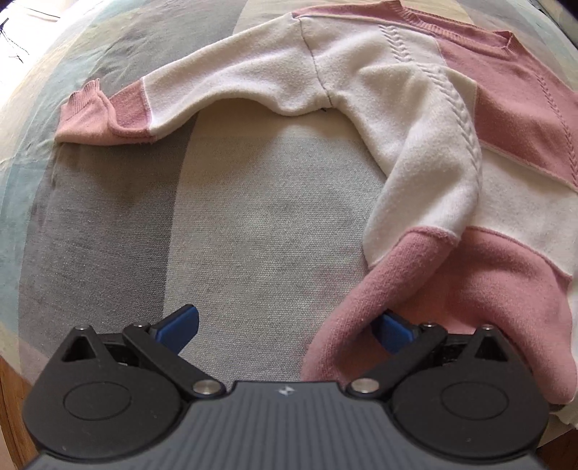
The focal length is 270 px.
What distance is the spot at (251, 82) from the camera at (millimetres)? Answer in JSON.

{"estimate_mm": 192}

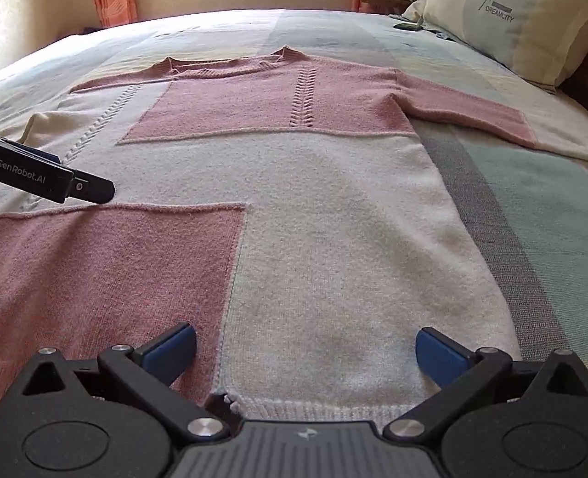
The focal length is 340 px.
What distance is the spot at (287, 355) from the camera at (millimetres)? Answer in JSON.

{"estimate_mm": 142}

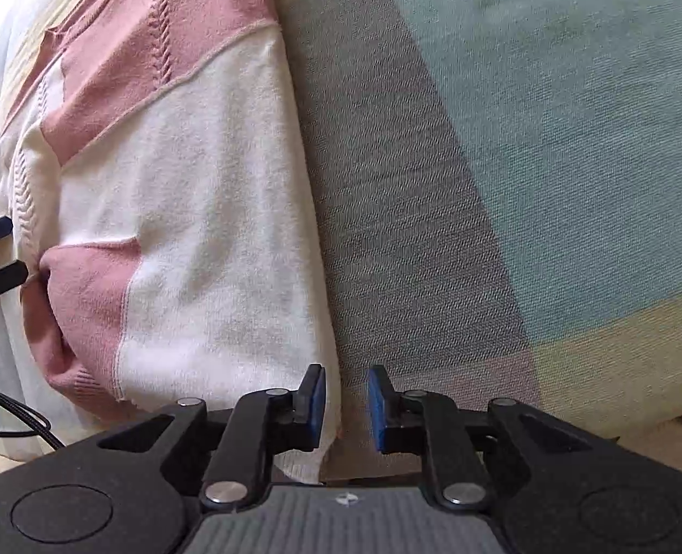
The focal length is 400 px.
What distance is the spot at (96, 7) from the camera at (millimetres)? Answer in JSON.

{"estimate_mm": 329}

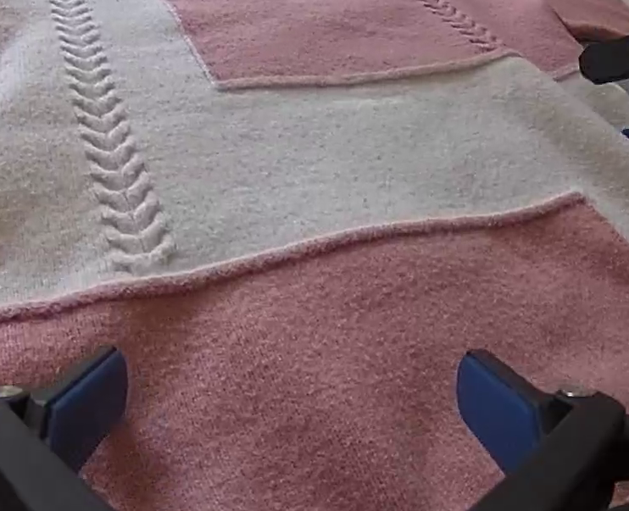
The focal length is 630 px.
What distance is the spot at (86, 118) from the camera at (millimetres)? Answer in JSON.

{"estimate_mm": 225}

